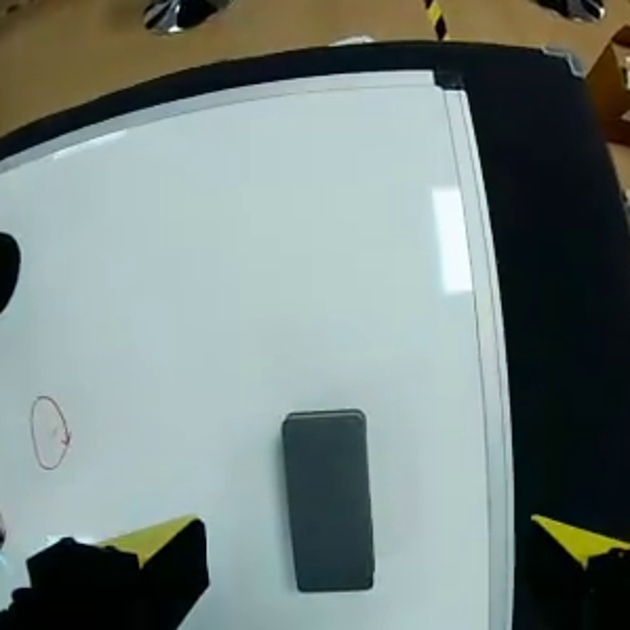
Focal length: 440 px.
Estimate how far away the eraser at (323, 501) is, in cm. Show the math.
Physical span ≈ 4.8 cm
Endpoints: (287, 504), (369, 498)
Span in the image = √((369 − 287)² + (504 − 498)²) = 82 px
Depth = focal length × physical span ÷ span in the image = 440 × 4.8 ÷ 82 = 25.8 cm
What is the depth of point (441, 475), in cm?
28.3
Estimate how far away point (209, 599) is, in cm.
28.3
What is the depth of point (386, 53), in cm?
30.8
